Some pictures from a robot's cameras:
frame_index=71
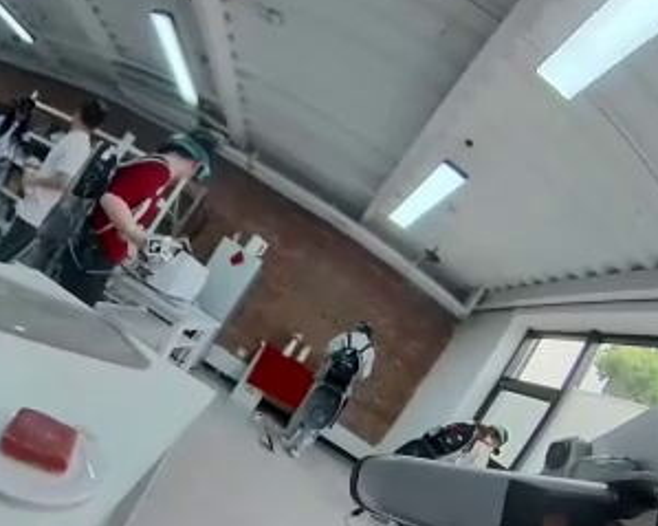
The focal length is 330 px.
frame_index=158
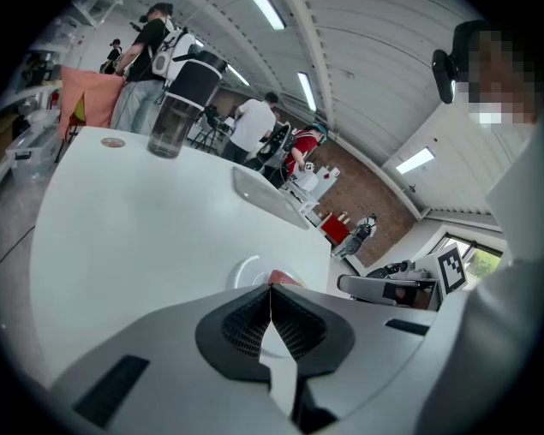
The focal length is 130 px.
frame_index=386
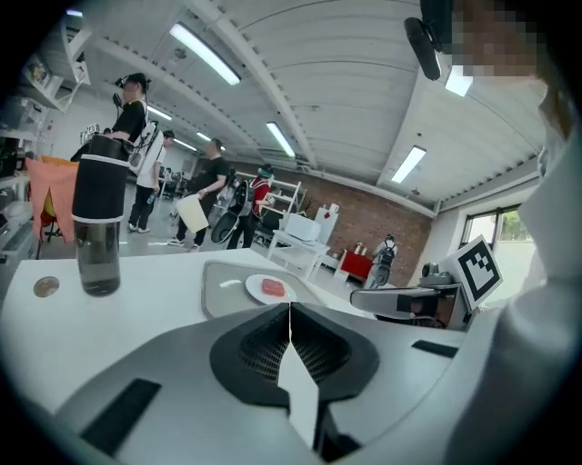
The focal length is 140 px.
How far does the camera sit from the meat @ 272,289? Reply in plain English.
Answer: Roughly 1.2 feet.
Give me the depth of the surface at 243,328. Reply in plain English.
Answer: Roughly 0.2 feet.
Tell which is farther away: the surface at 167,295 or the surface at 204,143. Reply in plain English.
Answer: The surface at 204,143, by depth.
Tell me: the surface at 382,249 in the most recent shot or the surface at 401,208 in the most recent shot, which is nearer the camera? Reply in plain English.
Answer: The surface at 382,249 in the most recent shot is closer to the camera.
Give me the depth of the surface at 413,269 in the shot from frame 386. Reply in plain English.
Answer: The depth is 9.4 feet.
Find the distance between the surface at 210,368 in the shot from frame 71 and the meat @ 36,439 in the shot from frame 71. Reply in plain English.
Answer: roughly 13.2 feet
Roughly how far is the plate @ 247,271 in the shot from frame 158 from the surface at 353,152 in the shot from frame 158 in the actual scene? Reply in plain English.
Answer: I'd say 13.7 feet.
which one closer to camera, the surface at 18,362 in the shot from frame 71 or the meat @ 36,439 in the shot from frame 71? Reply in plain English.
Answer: The meat @ 36,439 in the shot from frame 71, I think.
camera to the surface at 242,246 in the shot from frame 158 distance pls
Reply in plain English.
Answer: The camera is 0.7 feet from the surface at 242,246 in the shot from frame 158.
